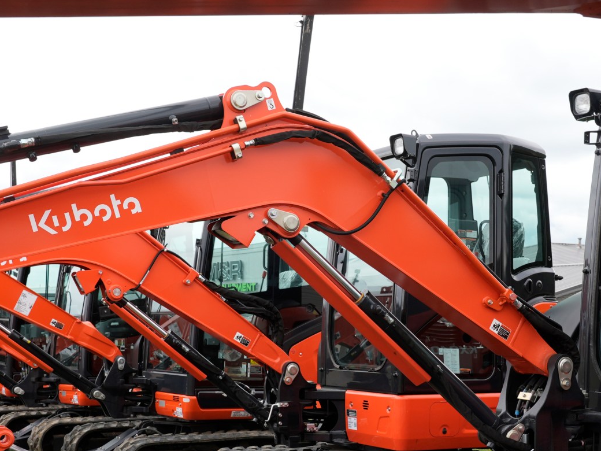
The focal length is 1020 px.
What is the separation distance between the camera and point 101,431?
11.2 m

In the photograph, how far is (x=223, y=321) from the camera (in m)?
8.76

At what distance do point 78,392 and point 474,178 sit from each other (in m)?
7.92

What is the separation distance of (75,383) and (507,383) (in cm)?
764

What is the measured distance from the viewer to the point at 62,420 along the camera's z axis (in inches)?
472

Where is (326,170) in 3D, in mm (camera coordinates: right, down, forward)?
(139, -284, 5297)

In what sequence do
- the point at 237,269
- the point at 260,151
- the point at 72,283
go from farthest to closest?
the point at 72,283
the point at 237,269
the point at 260,151

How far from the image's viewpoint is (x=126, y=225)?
5.04 meters

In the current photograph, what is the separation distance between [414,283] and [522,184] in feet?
9.94

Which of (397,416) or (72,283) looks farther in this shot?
(72,283)

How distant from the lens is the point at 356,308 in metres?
6.00

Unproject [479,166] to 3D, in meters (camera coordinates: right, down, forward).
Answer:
(1.40, -0.46, 7.91)

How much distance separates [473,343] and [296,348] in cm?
213

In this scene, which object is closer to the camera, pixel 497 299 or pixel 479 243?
pixel 497 299

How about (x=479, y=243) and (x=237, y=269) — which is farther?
(x=237, y=269)

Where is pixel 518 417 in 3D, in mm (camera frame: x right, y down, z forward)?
(1217, 1072, 5560)

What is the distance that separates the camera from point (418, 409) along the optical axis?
733 cm

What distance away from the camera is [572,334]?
571 cm

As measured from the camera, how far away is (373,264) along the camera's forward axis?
18.0 feet

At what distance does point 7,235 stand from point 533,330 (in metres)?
2.81

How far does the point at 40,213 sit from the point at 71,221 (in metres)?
0.15

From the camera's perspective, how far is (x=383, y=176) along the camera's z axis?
5344 mm

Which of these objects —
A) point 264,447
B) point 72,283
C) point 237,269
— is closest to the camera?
point 264,447
